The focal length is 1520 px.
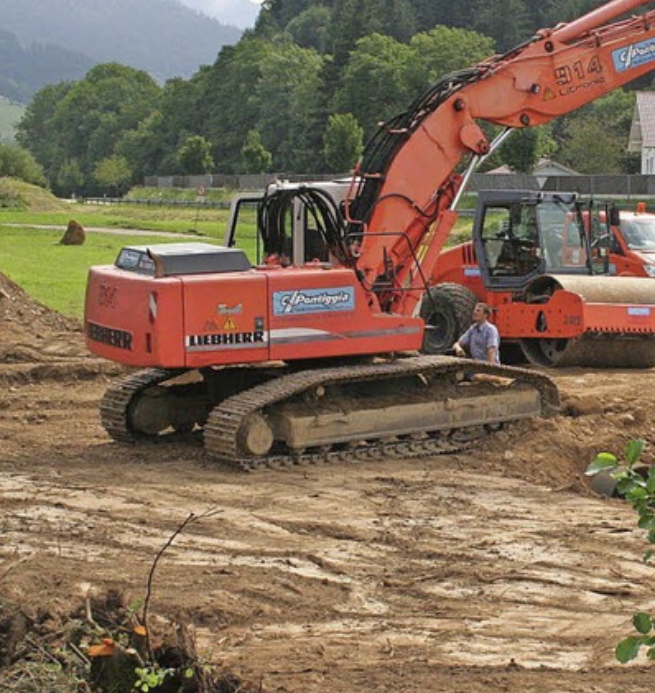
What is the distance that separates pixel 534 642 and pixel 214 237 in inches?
1826

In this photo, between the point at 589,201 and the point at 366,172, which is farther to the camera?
the point at 589,201

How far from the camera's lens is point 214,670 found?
7.74m

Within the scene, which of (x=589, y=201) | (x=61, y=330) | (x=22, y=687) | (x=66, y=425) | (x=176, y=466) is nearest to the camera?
(x=22, y=687)

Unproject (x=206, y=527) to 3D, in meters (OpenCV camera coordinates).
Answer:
(-0.89, 1.34, 11.29)

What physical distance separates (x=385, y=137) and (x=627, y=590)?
7.07 metres

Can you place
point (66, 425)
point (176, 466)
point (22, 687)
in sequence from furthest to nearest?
point (66, 425), point (176, 466), point (22, 687)

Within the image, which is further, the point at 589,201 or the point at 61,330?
the point at 61,330

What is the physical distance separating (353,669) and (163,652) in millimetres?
1079

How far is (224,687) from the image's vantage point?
763cm

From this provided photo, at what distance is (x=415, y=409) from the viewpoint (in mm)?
14230

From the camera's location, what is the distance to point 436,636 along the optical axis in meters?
8.70

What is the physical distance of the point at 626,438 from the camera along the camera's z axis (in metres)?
14.1

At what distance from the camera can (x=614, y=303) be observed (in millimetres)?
18951

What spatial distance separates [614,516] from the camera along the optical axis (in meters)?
11.8

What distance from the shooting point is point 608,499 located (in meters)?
12.3

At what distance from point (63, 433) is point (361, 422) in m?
3.45

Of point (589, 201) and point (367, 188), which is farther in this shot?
point (589, 201)

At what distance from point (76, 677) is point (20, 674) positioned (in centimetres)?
26

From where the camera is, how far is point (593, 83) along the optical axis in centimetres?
1693

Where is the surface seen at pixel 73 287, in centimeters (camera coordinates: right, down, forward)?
(-548, -128, 3300)

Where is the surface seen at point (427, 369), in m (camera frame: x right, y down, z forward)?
(0.95, 0.22, 14.42)

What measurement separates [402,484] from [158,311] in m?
2.58
